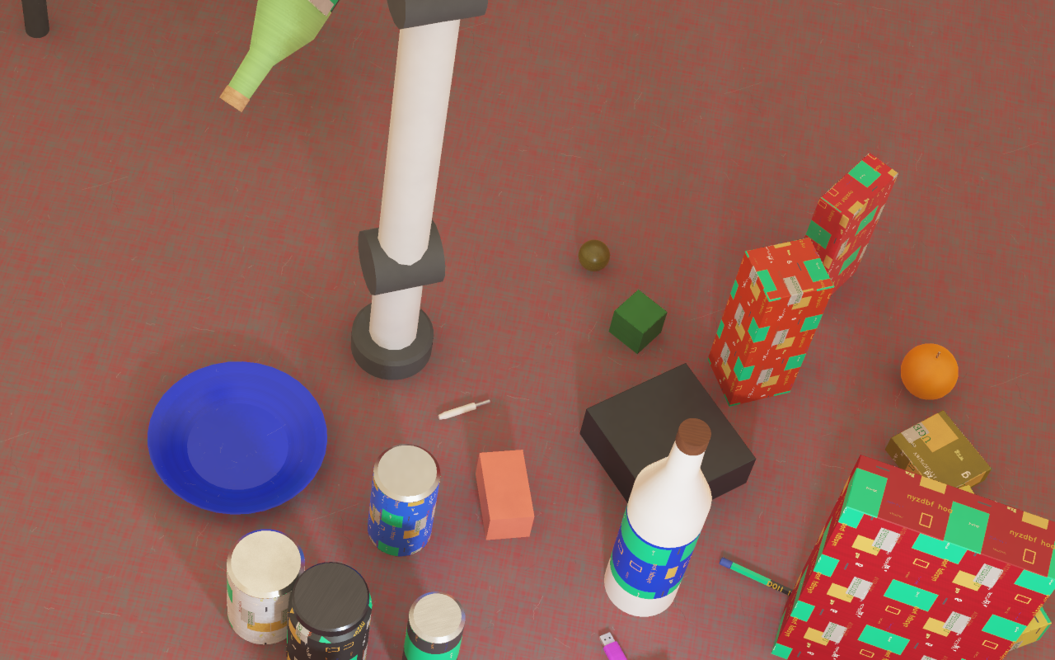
**Quick one: depth of the box at pixel [652, 429]? Round it. Tell me briefly.**
Estimated at 2.1 m.

**How long is the block at pixel [504, 494] from one end to the other? Round it. Tell me briefly.**
close to 0.1 m

